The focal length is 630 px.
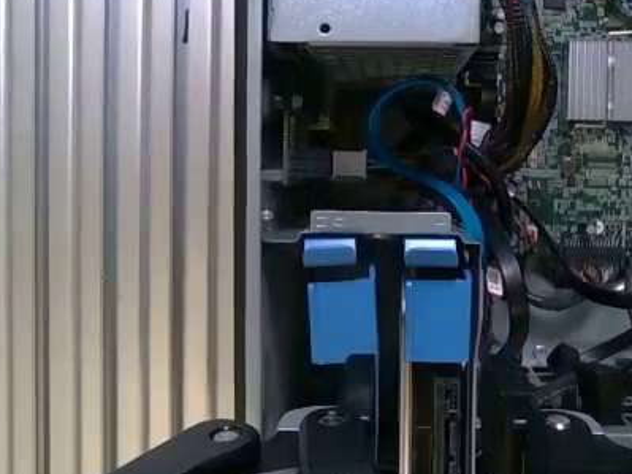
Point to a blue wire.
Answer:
[420,118]

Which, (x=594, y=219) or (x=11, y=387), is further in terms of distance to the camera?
(x=11, y=387)

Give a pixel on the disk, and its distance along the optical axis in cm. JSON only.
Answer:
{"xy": [441, 435], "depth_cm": 20.6}

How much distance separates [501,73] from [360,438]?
244mm

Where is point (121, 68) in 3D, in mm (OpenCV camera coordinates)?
(-108, -94, 354)

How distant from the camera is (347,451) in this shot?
10.5cm

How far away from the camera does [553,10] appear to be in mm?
305

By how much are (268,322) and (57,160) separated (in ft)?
0.700

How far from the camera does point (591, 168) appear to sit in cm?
31.3

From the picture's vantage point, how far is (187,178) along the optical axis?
356 mm

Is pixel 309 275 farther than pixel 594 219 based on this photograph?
No

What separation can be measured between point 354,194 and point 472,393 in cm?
9.0

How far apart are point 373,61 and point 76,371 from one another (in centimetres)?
26.5

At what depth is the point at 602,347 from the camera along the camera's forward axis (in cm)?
31.5

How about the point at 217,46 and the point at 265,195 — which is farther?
the point at 217,46

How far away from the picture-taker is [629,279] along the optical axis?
1.035ft

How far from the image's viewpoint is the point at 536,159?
0.316 m

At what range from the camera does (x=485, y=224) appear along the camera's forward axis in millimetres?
240

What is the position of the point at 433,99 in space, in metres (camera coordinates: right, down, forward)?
(0.048, -0.057, 0.251)
